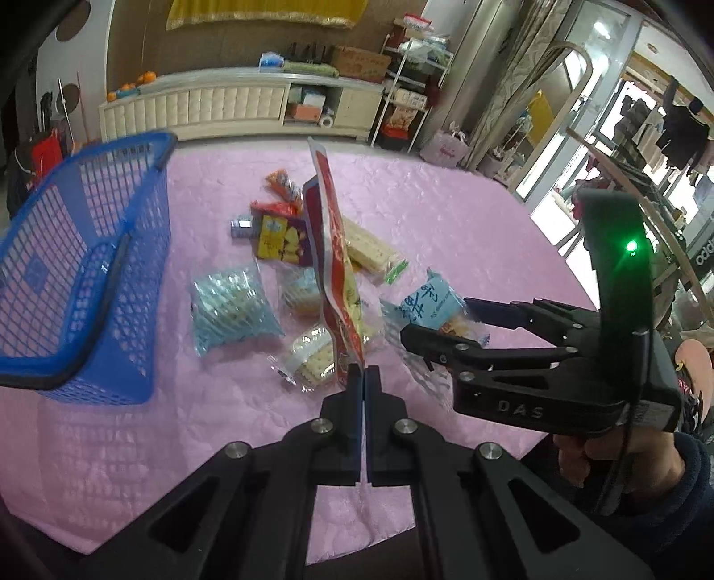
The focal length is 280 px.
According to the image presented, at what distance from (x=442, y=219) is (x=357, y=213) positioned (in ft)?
0.54

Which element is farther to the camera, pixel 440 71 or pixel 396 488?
pixel 440 71

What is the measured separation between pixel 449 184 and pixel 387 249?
344 mm

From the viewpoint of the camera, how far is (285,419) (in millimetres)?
208

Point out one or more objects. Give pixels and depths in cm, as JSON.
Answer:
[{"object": "long cream sideboard", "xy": [237, 105], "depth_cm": 108.3}]

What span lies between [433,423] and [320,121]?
5.460 feet

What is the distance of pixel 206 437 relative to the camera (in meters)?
0.18

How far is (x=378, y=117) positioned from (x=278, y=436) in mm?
1808

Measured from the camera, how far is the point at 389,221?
0.41 metres

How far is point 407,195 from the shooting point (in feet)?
1.55

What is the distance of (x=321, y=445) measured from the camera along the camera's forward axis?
2.84 inches

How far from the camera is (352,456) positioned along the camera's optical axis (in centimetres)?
7.0

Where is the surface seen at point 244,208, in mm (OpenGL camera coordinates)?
(-161, 126, -338)

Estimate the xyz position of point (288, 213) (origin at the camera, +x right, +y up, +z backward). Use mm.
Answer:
(-89, 106, -319)

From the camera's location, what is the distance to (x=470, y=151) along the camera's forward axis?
1.71 meters

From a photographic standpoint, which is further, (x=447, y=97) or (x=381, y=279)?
(x=447, y=97)

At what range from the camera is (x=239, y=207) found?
0.34m

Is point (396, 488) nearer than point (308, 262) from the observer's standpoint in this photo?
Yes
